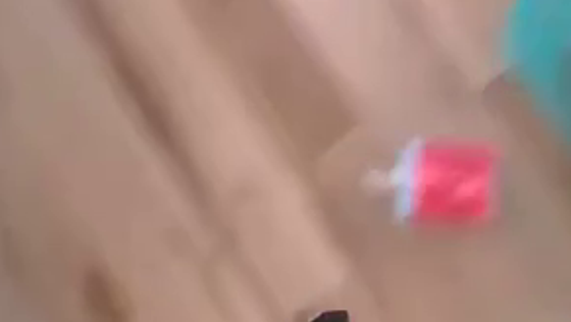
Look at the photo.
> Estimate the distance between the camera and the spot at (252, 303).
Approx. 279 mm
> What is the distance between the spot at (146, 283) and the small red-and-white plug-like block at pixel (442, 181), measured point to point?
Approx. 152 mm
> Please tell me the depth of the small red-and-white plug-like block at pixel (442, 181) as seen from the camera.
Approx. 217 mm
> Find the distance between the spot at (146, 283) and the camera.
Approx. 302 mm
> Checking: how far is the spot at (236, 83) from my camera right now?
Approx. 288 mm
